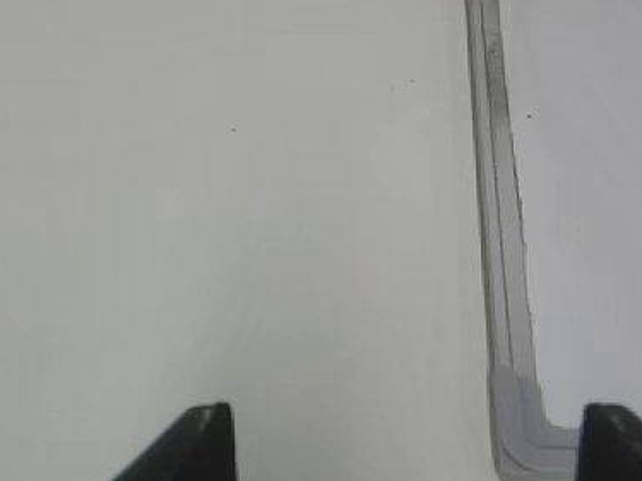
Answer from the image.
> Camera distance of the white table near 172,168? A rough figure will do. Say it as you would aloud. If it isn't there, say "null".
Nineteen inches.
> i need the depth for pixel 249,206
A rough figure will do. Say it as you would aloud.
Eighteen inches.
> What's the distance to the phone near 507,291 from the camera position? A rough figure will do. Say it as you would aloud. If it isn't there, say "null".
null
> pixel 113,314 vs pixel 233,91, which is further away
Pixel 233,91.
